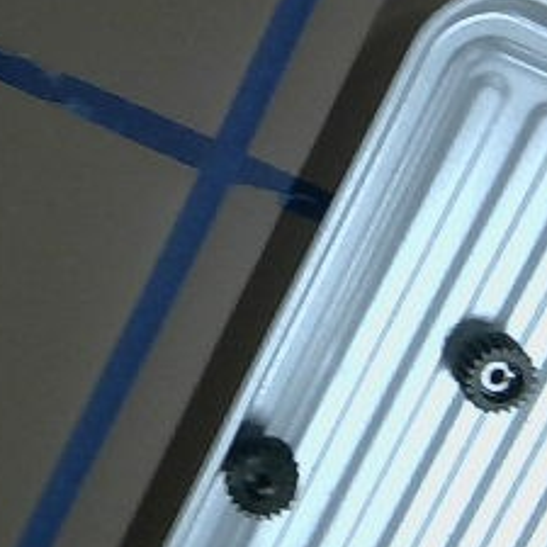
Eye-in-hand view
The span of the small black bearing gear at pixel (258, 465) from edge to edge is 0.02 meters.
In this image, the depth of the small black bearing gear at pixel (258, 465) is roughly 0.32 meters.
